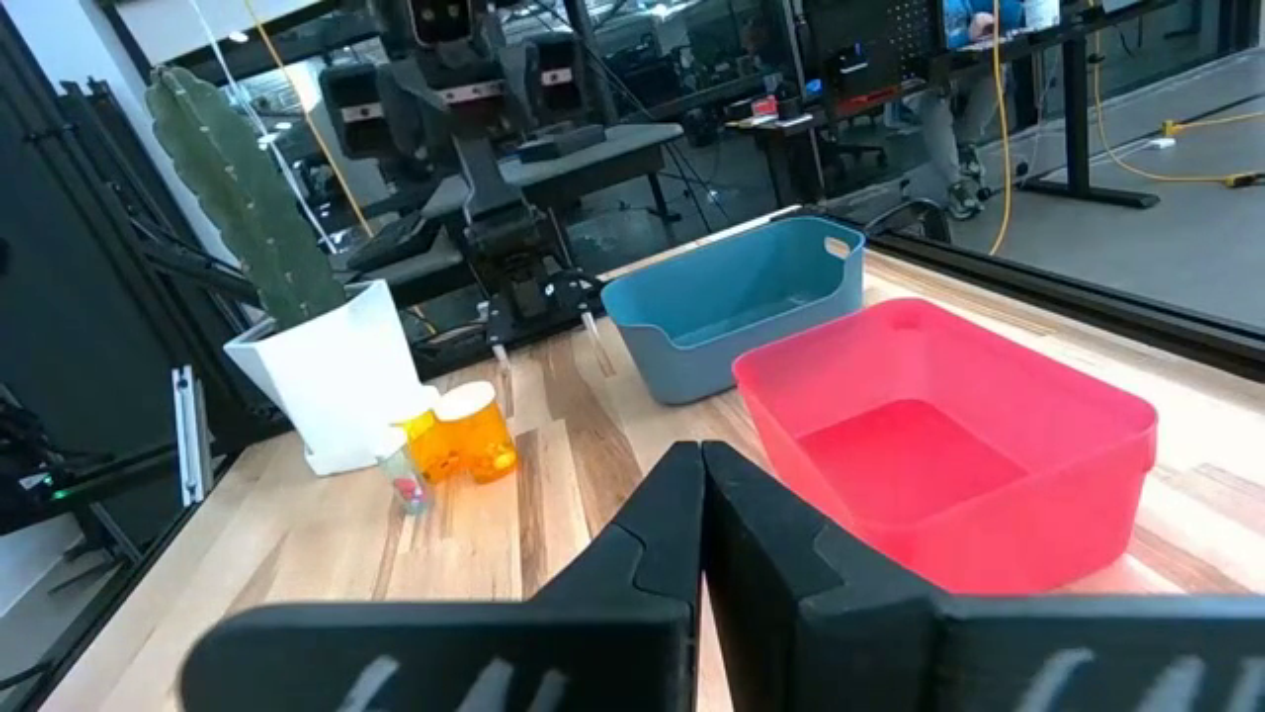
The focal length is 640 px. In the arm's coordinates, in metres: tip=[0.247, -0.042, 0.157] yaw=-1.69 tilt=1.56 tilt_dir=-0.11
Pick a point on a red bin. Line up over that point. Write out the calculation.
Red bin: at (955, 445)
Where the gripper would land: below the picture
Offset right in the picture ≈ 0.123 m
Offset up in the picture ≈ 0.227 m
Picture right, in the arm's axes = (cos(yaw), sin(yaw)) = (cos(-1.69), sin(-1.69)) = (-0.119, -0.993)
Picture up, in the arm's axes = (-sin(yaw), cos(yaw)) = (0.993, -0.119)
Move = offset right × picture right + offset up × picture up = 0.123 × (-0.119, -0.993) + 0.227 × (0.993, -0.119) = (0.211, -0.149) m
Target = tip + move = (0.247, -0.042) + (0.211, -0.149) = (0.458, -0.191) m
Length of the move = √(0.211² + (-0.149)²) = 0.258 m
Already lined up (within 0.02 m)? 0.258 ≥ 0.02, so no
